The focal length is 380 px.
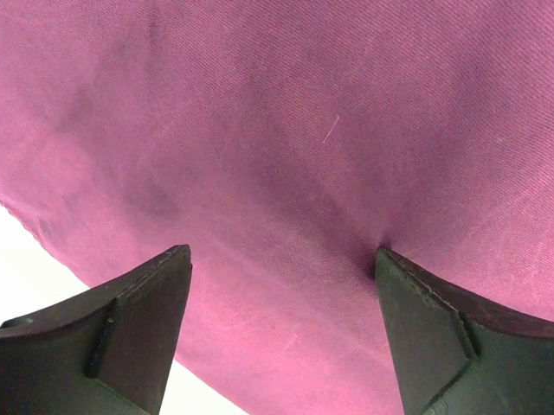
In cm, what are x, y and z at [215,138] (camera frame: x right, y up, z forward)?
(-2.2, 2.5, 13.9)

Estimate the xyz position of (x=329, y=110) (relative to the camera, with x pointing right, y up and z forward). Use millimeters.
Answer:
(17, 31, 118)

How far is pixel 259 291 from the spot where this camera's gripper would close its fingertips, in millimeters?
45

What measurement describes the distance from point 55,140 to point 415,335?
16.3 cm

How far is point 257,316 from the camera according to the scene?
20.0 centimetres

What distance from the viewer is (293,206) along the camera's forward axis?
14.6cm

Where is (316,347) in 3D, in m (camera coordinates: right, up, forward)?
(0.022, -0.076, 0.202)

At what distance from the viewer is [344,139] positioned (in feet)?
0.402

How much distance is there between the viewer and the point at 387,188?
0.421 ft

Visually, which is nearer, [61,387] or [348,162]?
[61,387]

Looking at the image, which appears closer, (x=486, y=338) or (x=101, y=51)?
(x=486, y=338)

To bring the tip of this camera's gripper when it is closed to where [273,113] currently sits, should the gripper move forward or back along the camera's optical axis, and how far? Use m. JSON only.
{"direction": "back", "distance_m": 0.024}

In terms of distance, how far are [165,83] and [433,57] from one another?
0.285 ft

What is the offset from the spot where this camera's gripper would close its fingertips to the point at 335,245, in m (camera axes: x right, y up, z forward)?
(0.022, 0.003, 0.003)

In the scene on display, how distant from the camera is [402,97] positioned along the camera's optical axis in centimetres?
10.9

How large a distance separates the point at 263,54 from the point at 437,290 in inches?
3.31

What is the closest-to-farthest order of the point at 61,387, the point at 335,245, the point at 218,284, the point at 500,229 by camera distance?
1. the point at 61,387
2. the point at 500,229
3. the point at 335,245
4. the point at 218,284

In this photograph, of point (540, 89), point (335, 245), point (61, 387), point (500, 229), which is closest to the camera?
point (61, 387)

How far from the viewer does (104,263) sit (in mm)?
215

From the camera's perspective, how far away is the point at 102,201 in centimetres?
18.1

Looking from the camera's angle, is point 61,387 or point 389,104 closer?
point 61,387

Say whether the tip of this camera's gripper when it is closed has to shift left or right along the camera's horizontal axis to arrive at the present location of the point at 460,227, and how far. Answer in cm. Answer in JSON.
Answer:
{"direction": "right", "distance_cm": 6.2}

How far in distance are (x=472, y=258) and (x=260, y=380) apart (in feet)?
0.551

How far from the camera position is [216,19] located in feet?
0.368

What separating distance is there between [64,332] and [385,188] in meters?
0.102

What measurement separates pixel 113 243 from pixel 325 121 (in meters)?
0.137

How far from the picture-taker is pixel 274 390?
0.809ft
